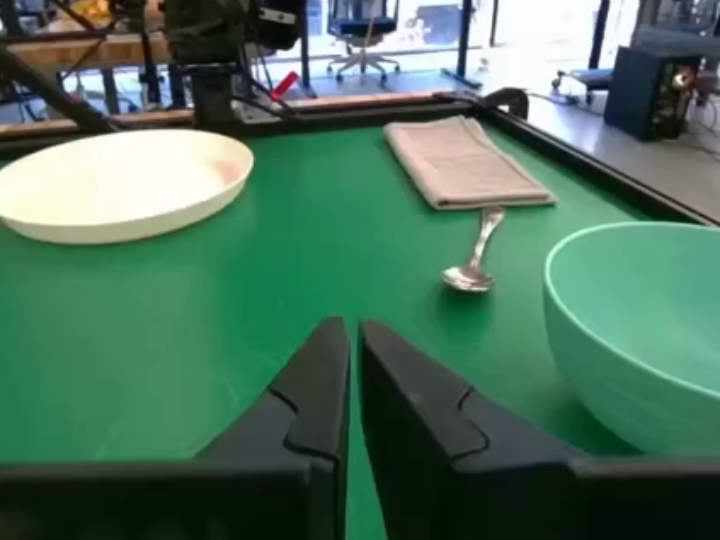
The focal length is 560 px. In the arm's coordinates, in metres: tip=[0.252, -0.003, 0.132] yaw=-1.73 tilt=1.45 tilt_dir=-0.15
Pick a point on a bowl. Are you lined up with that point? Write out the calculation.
Bowl: pixel (702, 317)
Spot straight below the gripper: below the picture
Offset right in the picture ≈ 0.179 m
Offset up in the picture ≈ 0.141 m
Picture right, in the arm's axes = (cos(yaw), sin(yaw)) = (cos(-1.73), sin(-1.73)) = (-0.159, -0.987)
Picture up, in the arm's axes = (-sin(yaw), cos(yaw)) = (0.987, -0.159)
Move = offset right · picture right + offset up · picture up = 0.179 · (-0.159, -0.987) + 0.141 · (0.987, -0.159) = (0.111, -0.199) m
Target = tip + move = (0.252, -0.003) + (0.111, -0.199) = (0.363, -0.202) m
Length of the move = √(0.111² + (-0.199)²) = 0.228 m
Lined up (within 0.02 m)? 0.228 ≥ 0.02, so no
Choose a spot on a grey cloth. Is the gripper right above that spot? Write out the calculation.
Grey cloth: pixel (463, 172)
Spot straight below the gripper: below the picture
Offset right in the picture ≈ 0.121 m
Offset up in the picture ≈ 0.396 m
Picture right, in the arm's axes = (cos(yaw), sin(yaw)) = (cos(-1.73), sin(-1.73)) = (-0.159, -0.987)
Picture up, in the arm's axes = (-sin(yaw), cos(yaw)) = (0.987, -0.159)
Move = offset right · picture right + offset up · picture up = 0.121 · (-0.159, -0.987) + 0.396 · (0.987, -0.159) = (0.372, -0.182) m
Target = tip + move = (0.252, -0.003) + (0.372, -0.182) = (0.624, -0.185) m
Length of the move = √(0.372² + (-0.182)²) = 0.414 m
Lined up (within 0.02 m)? 0.414 ≥ 0.02, so no
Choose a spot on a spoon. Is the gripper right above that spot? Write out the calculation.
Spoon: pixel (463, 276)
Spot straight below the gripper: below the picture
Offset right in the picture ≈ 0.079 m
Offset up in the picture ≈ 0.215 m
Picture right, in the arm's axes = (cos(yaw), sin(yaw)) = (cos(-1.73), sin(-1.73)) = (-0.159, -0.987)
Picture up, in the arm's axes = (-sin(yaw), cos(yaw)) = (0.987, -0.159)
Move = offset right · picture right + offset up · picture up = 0.079 · (-0.159, -0.987) + 0.215 · (0.987, -0.159) = (0.200, -0.112) m
Target = tip + move = (0.252, -0.003) + (0.200, -0.112) = (0.452, -0.115) m
Length of the move = √(0.200² + (-0.112)²) = 0.229 m
Lined up (within 0.02 m)? 0.229 ≥ 0.02, so no
